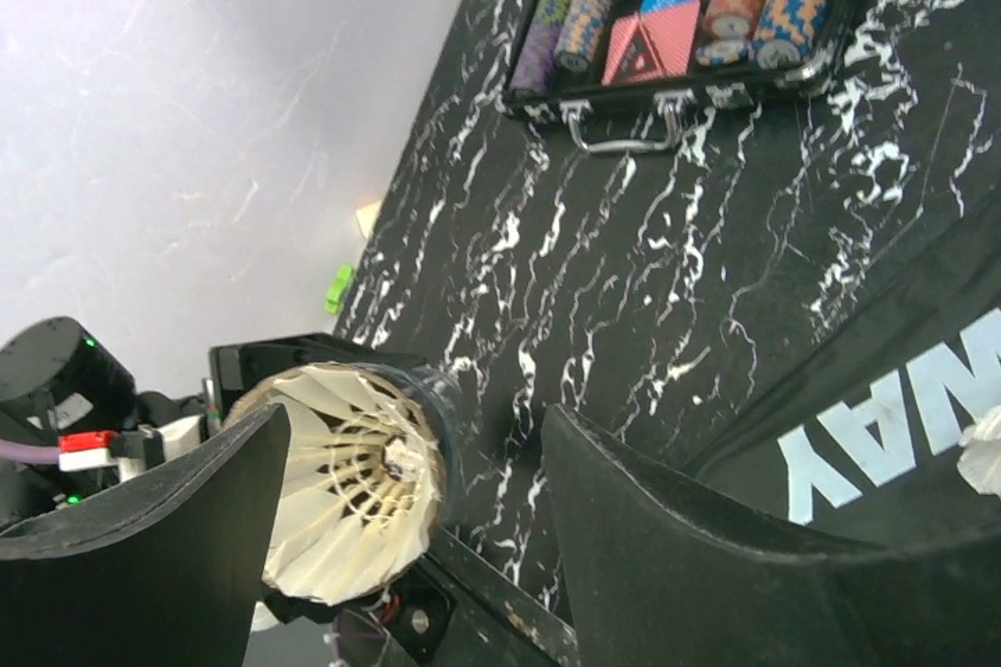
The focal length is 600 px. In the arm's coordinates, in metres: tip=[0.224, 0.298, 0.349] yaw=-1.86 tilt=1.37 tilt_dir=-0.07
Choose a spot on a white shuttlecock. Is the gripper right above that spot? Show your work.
White shuttlecock: pixel (364, 464)
Going straight down, the gripper lands at: (816, 526)
Gap right in the picture ≈ -0.031 m
Gap up in the picture ≈ -0.005 m (measured parallel to the ground, though from here the point appears above the landing spot)
Picture right, in the arm's axes = (cos(yaw), sin(yaw)) = (cos(-1.86), sin(-1.86)) = (-0.285, -0.958)
Picture up, in the arm's axes = (-sin(yaw), cos(yaw)) = (0.958, -0.285)
Move = gap right * picture right + gap up * picture up = -0.031 * (-0.285, -0.958) + (-0.005) * (0.958, -0.285) = (0.004, 0.031) m
Goal = tip + move = (0.224, 0.298) + (0.004, 0.031) = (0.228, 0.329) m
Length of the move = sqrt(0.004^2 + 0.031^2) = 0.031 m
Lined up (within 0.02 m)? 0.031 >= 0.02, so no
